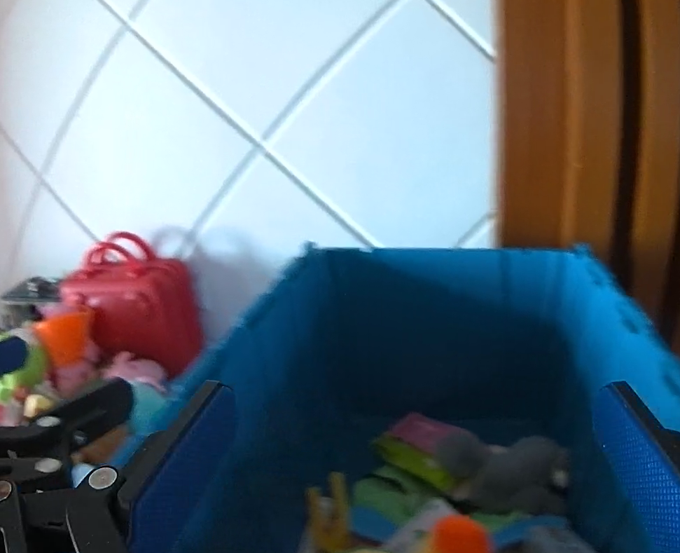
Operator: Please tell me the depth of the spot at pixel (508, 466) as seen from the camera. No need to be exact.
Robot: ~0.45 metres
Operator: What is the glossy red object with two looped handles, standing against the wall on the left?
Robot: A small case or handbag
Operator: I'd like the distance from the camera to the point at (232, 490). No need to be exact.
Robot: ~0.33 metres
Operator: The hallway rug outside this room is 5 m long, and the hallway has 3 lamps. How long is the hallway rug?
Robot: 5 m
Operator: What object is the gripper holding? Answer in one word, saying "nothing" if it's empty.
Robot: Nothing
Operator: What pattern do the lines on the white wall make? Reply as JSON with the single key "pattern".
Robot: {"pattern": "diagonal grid"}
